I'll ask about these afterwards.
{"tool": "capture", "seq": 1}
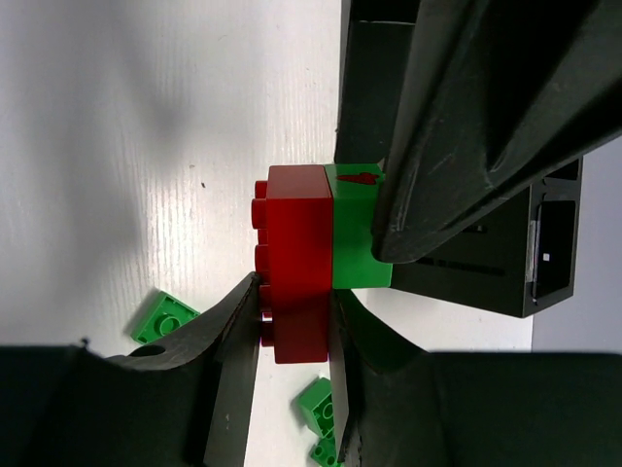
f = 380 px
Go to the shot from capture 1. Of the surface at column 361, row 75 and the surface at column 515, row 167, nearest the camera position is the surface at column 515, row 167.
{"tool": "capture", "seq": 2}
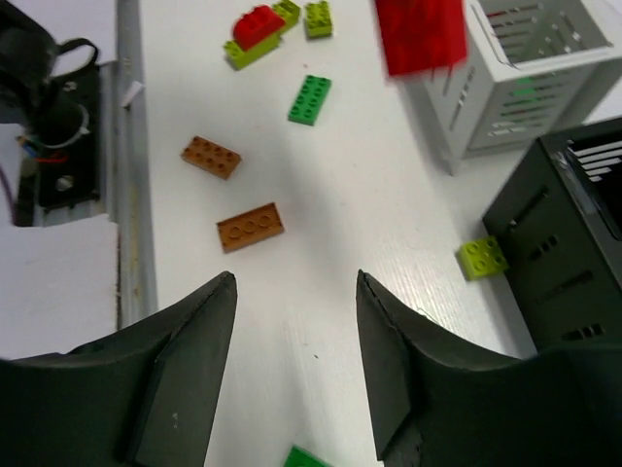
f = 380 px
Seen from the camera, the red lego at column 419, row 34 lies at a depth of 15.5 centimeters.
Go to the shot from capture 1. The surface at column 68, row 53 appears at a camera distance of 19.6 centimeters.
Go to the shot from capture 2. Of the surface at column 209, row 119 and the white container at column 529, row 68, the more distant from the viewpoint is the surface at column 209, row 119.
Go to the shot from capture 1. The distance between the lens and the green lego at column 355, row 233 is 11.1 centimeters.
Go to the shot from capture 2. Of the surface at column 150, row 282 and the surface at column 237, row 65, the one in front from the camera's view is the surface at column 150, row 282.
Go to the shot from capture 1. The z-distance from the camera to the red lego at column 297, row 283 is 11.8 centimeters.
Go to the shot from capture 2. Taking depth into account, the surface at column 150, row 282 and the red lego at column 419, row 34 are 33.8 centimeters apart.
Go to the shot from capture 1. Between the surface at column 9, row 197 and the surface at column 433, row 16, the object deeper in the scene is the surface at column 9, row 197.
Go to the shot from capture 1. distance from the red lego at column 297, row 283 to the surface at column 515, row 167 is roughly 6.7 centimeters
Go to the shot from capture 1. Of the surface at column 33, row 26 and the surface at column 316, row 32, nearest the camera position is the surface at column 33, row 26.
